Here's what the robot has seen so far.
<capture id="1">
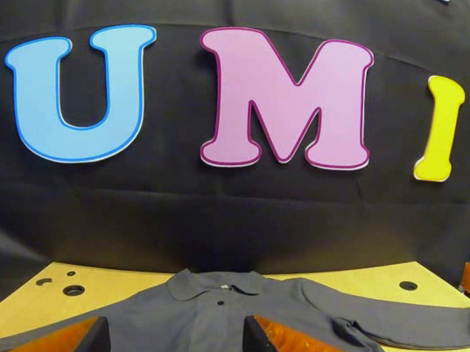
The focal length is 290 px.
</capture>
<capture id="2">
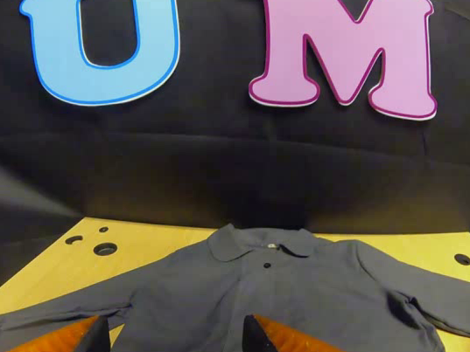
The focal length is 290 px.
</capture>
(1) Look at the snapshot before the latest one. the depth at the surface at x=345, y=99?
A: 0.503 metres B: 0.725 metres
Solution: A
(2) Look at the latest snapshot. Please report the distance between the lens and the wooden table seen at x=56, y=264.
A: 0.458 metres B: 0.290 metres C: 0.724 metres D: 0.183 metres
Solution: A
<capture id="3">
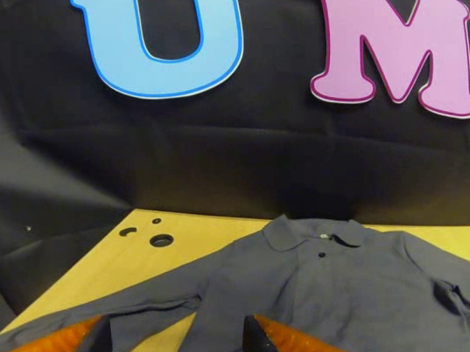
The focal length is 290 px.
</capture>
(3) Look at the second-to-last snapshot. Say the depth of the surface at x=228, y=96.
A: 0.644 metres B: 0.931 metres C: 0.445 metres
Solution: C
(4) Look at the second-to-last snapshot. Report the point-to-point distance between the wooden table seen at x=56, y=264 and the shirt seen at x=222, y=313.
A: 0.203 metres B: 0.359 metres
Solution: B
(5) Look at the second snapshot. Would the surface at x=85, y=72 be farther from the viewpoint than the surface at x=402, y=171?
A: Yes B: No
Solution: B
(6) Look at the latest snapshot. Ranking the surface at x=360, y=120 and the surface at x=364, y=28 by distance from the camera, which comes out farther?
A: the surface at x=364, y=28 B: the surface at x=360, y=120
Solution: B
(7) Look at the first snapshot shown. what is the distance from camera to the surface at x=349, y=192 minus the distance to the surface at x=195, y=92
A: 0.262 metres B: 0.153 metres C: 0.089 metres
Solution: C
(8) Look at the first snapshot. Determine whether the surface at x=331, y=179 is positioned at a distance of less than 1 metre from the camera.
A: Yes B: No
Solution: A
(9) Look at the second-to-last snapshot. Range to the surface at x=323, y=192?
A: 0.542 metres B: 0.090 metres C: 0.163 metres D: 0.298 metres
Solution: A
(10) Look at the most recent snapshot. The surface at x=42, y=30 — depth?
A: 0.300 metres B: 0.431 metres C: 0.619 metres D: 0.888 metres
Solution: B
